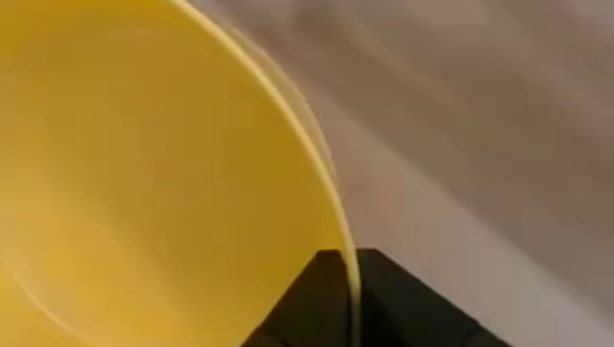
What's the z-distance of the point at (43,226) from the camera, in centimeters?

15.1

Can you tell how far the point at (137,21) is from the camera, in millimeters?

128

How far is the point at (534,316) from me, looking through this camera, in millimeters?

164

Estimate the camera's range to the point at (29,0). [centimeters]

12.2

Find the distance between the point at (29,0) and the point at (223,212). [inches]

2.4

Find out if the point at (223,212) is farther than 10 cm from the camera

Yes

